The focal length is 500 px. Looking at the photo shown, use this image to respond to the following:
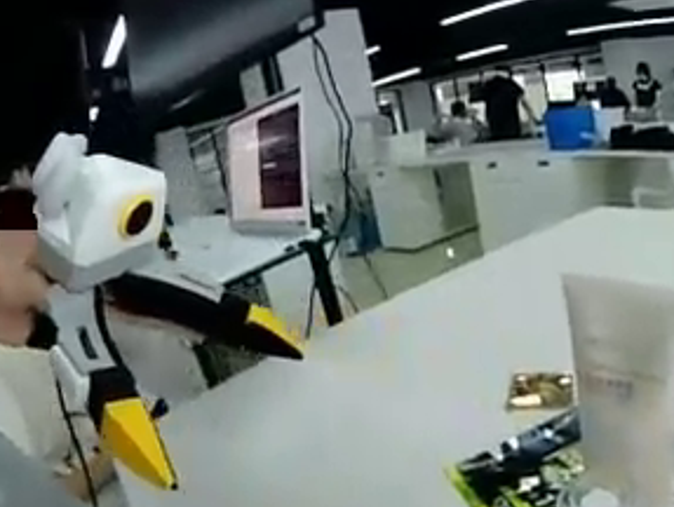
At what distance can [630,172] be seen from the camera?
250.9 centimetres

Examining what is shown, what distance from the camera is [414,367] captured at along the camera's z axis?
1.825 ft

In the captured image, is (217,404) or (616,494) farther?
(217,404)

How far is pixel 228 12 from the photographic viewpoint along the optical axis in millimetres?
718

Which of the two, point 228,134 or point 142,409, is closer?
point 142,409

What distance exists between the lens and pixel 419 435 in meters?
0.422

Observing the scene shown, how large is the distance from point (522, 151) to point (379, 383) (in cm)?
276.7

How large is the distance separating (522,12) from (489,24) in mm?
383

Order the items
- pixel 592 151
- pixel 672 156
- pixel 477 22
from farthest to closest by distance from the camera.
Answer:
pixel 477 22 → pixel 592 151 → pixel 672 156

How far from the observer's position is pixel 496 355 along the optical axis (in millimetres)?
530

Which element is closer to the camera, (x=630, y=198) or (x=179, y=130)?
(x=630, y=198)

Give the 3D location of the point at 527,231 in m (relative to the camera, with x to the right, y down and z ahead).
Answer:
(1.133, -0.162, 2.856)

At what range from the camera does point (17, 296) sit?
10.68 inches

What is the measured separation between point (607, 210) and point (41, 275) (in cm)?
121.3

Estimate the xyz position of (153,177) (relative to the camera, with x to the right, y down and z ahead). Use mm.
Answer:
(-111, -50, 285)

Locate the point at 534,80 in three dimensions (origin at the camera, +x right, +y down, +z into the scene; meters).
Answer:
(2.011, -1.978, 4.907)

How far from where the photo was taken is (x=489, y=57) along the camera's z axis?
4.988 meters

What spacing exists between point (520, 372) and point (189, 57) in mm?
755

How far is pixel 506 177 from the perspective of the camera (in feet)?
9.489

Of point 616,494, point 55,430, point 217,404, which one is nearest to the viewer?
point 616,494

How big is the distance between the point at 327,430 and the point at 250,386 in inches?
7.50

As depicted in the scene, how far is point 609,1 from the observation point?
4.302 meters

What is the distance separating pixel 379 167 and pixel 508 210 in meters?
1.310
